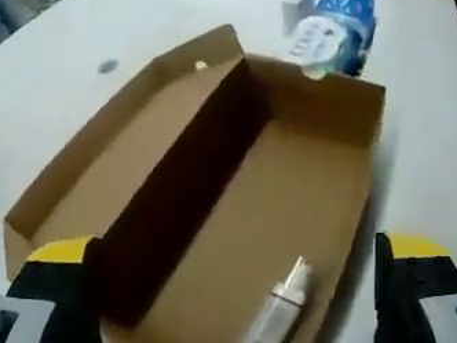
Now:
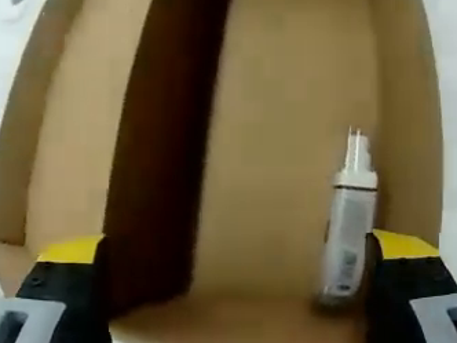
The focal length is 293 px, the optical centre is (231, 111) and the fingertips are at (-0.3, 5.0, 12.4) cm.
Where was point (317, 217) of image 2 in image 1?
[252, 314]
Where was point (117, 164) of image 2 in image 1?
[117, 225]
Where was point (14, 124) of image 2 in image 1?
[56, 169]
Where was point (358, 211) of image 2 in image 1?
[280, 317]
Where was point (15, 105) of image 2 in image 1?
[63, 158]
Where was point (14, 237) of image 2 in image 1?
[25, 231]
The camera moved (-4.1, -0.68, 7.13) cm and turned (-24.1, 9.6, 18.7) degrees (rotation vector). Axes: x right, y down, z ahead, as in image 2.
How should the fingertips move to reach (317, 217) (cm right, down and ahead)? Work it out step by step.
In image 1: (252, 314)
Lens distortion: too large to triangulate
Estimated depth ≈ 18.7 cm
Right of the camera ≈ 6.0 cm
Down from the camera ≈ 7.3 cm
Offset = (right, down, depth) − fingertips = (6.0, 7.3, 18.7) − (-0.3, 5.0, 12.4) = (6.3, 2.3, 6.3) cm
Between the fingers? no
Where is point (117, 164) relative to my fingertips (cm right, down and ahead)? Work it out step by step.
In image 1: (117, 225)
Lens distortion: too large to triangulate
Estimated depth ≈ 13.0 cm
Right of the camera ≈ -5.4 cm
Down from the camera ≈ 2.5 cm
Offset = (right, down, depth) − fingertips = (-5.4, 2.5, 13.0) − (-0.3, 5.0, 12.4) = (-5.1, -2.5, 0.6) cm
Between the fingers? no
